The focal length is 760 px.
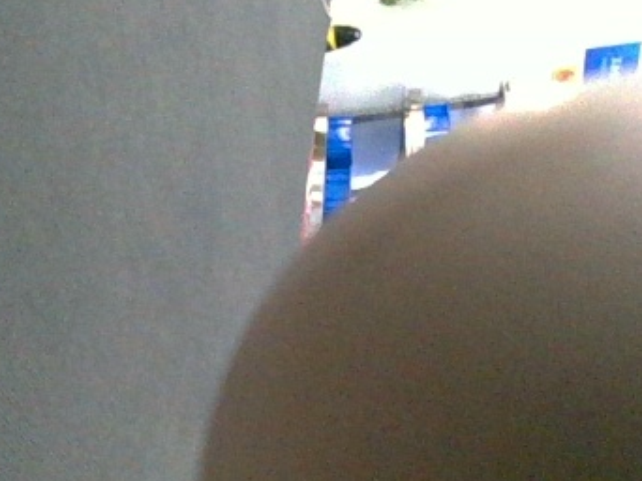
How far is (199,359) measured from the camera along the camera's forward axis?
0.52m

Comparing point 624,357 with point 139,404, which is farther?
point 139,404

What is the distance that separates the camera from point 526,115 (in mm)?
79

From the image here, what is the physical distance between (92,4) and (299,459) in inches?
15.43

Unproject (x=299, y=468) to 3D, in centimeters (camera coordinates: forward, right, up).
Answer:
(6.9, -0.2, -2.1)

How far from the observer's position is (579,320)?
2.43 inches

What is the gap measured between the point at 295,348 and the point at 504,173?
1.01 inches

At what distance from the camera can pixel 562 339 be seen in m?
0.06

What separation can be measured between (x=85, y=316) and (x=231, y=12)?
17.97 inches

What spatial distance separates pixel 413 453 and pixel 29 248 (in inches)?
10.96

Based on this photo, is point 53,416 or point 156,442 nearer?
point 53,416

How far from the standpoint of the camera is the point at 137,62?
47.0 centimetres

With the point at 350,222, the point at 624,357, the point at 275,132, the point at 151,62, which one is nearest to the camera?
the point at 624,357

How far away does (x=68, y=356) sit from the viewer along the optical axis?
330mm

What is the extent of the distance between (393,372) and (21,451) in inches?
10.15

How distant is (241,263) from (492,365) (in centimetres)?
61.1

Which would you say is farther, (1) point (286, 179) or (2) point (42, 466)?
(1) point (286, 179)

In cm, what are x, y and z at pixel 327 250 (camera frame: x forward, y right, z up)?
(8.0, 0.1, -0.1)

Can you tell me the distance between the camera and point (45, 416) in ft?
0.99

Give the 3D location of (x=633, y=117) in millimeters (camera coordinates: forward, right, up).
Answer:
(73, 28, 11)

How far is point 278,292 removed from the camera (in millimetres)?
86

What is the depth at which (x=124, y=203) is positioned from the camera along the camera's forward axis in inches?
16.66

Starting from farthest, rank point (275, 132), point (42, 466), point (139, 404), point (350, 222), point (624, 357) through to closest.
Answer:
point (275, 132)
point (139, 404)
point (42, 466)
point (350, 222)
point (624, 357)
